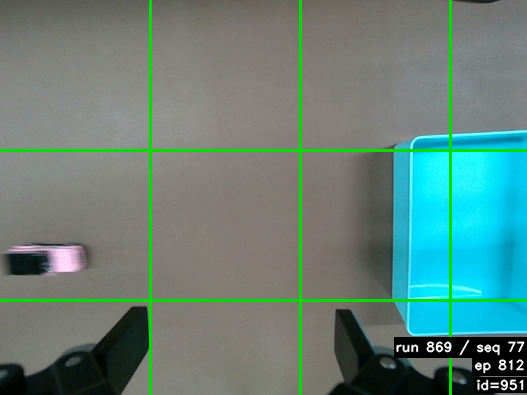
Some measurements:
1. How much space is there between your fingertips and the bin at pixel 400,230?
The gap between the jaw tips and the bin at pixel 400,230 is about 44.2 centimetres.
